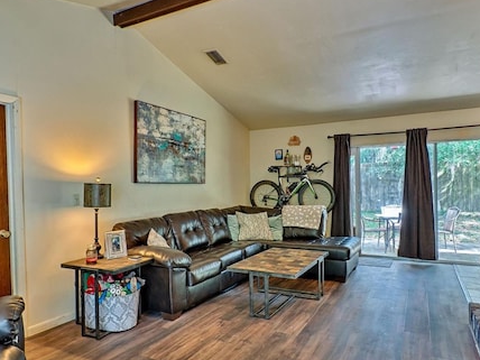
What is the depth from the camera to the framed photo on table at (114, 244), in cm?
344.9
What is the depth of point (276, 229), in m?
5.562
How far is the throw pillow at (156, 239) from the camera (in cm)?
395.5
